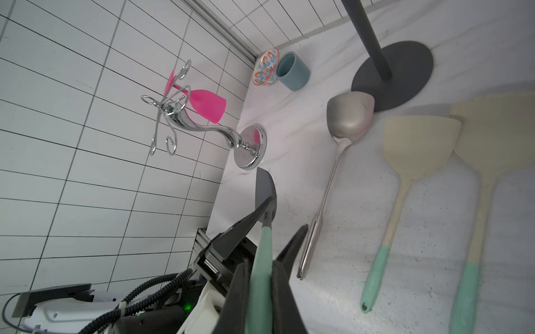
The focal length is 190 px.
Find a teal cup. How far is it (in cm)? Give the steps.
Pixel: (292, 70)
Edge pixels: (279, 59), (305, 84)
Apparent span = √((305 - 279)² + (84 - 59)²) = 36 px
True span ≈ 10.0 cm
Distance = focal length · true span / apparent span = 190 · 10.0 / 36 = 52.8 cm
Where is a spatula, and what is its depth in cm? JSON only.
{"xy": [418, 138], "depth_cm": 29.7}
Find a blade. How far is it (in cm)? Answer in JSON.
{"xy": [266, 191], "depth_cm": 23.1}
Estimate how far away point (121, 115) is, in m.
0.559
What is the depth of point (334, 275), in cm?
37.4
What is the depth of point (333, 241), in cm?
39.0
